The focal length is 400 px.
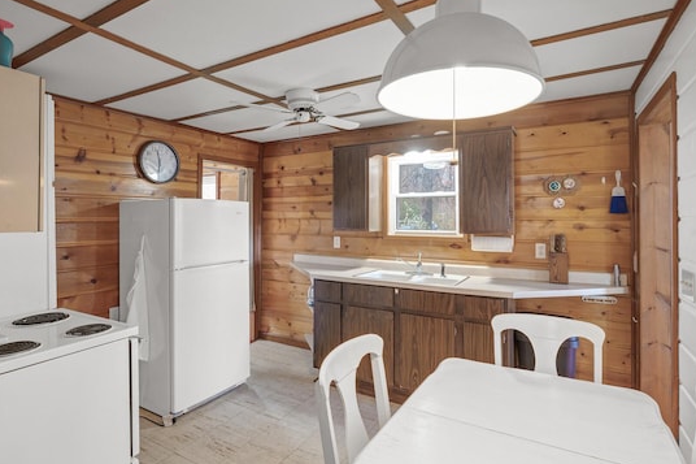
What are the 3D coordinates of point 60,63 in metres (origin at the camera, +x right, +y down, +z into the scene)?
(-1.62, -0.95, 2.19)

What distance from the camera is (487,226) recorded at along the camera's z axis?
312 cm

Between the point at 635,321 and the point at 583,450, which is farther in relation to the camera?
the point at 635,321

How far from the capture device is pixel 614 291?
2.72m

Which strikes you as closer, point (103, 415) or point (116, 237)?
point (103, 415)

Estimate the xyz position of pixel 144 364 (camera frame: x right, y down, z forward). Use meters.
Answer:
(-1.50, 0.97, 2.92)

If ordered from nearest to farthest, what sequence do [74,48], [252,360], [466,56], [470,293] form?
[466,56]
[74,48]
[470,293]
[252,360]

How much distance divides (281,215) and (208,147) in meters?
1.05

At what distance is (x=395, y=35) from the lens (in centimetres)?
190

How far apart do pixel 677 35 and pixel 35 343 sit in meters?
3.05

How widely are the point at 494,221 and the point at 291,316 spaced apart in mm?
2402

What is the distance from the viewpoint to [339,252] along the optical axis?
409cm

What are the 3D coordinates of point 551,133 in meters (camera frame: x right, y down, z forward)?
(1.54, -0.75, 3.04)

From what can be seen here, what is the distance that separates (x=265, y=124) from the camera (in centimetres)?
363

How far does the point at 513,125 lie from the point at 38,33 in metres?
3.07

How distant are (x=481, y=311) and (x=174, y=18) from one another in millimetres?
2437

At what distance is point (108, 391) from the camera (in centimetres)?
179

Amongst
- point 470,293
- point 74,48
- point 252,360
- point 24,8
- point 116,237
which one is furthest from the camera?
point 252,360

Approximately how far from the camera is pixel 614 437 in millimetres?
1251

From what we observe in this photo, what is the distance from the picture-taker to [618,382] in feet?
9.54

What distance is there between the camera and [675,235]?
69.8 inches

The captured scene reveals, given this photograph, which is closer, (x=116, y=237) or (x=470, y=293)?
(x=470, y=293)

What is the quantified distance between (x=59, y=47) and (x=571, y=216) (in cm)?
341
